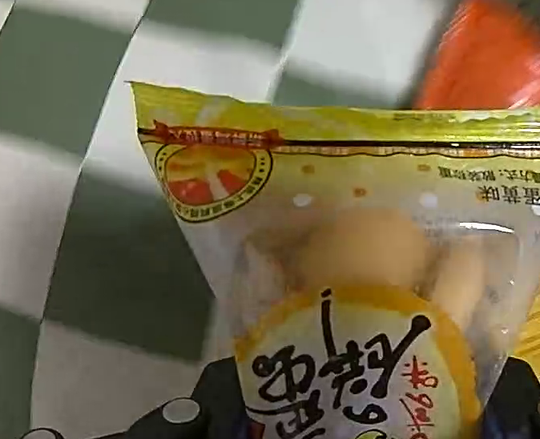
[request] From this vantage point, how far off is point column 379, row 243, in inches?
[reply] About 3.1 inches.
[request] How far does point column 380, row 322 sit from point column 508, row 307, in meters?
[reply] About 0.023 meters.
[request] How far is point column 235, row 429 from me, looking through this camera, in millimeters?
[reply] About 77 millimeters.
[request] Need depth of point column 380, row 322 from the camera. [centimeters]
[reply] About 7.6 centimeters.
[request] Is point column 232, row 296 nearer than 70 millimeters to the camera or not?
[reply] No.
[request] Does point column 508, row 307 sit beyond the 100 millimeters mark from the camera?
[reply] No.
